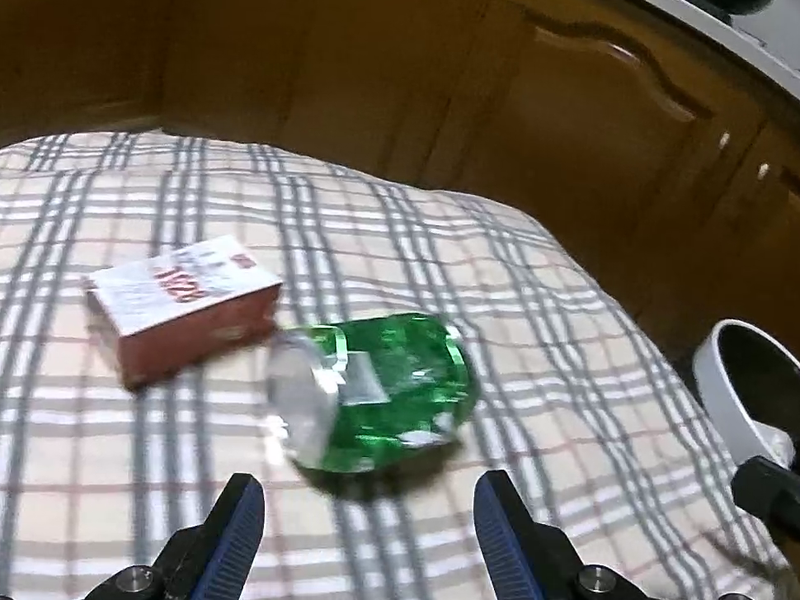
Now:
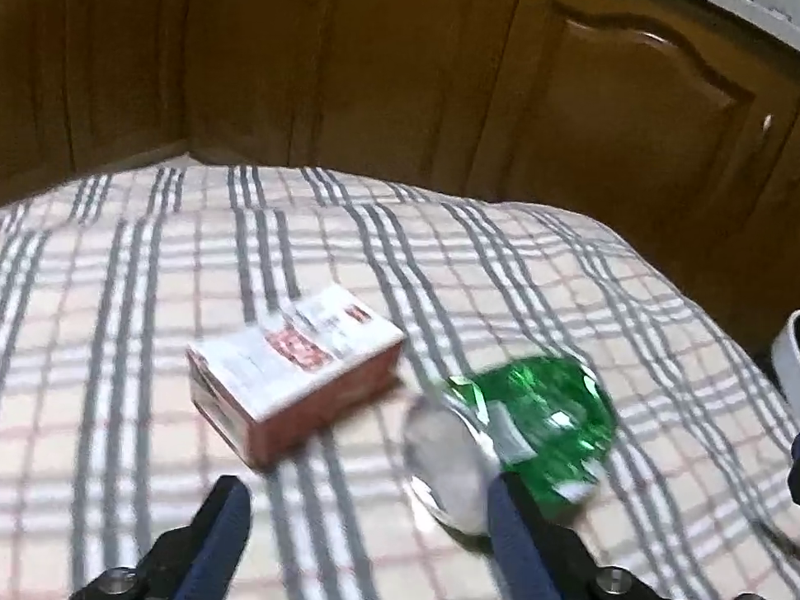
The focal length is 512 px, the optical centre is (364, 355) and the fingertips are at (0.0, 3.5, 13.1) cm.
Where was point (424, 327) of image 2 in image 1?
[315, 285]
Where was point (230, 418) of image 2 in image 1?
[109, 340]
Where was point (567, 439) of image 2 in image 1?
[423, 392]
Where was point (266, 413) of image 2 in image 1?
[136, 335]
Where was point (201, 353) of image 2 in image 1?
[94, 281]
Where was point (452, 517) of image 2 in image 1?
[297, 452]
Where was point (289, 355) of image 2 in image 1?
[171, 289]
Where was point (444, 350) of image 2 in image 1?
[329, 307]
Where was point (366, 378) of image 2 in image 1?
[239, 318]
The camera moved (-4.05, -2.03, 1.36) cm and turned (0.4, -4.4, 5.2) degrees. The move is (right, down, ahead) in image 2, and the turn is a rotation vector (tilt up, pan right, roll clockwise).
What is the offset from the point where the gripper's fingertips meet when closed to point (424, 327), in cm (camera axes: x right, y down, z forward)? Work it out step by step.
Same point in image 1: (315, 285)
Lens distortion: small
Corrected for the turn = (315, 285) rotated by (-0.4, 4.4, -5.2) degrees = (349, 292)
Disparity in x = 349 - 424 = -75 px
Pixels from centre = 349 - 364 = -15 px
Depth = (focal length * move right - pixels from centre * move ahead) / disparity = (512 * (-4.05) - (-15) * 1.36) / (-75) = (-2073.6 - (-20.4)) / (-75) = -2053.2 / (-75) = 27.4 cm
Right of the camera = (x - centre x) * depth / focal length = (424 - 364) * 27.4 / 512 = 3.2 cm
Down from the camera = (y - centre y) * depth / focal length = (327 - 355) * 27.4 / 512 = -1.5 cm
From the fingertips = (right, down, depth) - fingertips = (3.2, -1.5, 27.4) - (0.0, 3.5, 13.1) = (3.2, -5.0, 14.3) cm
If I closed now, would that point be between the fingertips? no
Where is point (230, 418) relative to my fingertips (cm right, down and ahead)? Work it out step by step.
Same point in image 1: (109, 340)
Lens distortion: too large to triangulate
Depth by eye ~ 18.7 cm
Right of the camera = (x - centre x) * depth / focal length = (230 - 364) * 18.7 / 512 = -4.9 cm
Down from the camera = (y - centre y) * depth / focal length = (418 - 355) * 18.7 / 512 = 2.3 cm
From the fingertips = (right, down, depth) - fingertips = (-4.9, 2.3, 18.7) - (0.0, 3.5, 13.1) = (-4.9, -1.2, 5.6) cm
If I closed now, would that point be between the fingertips? no
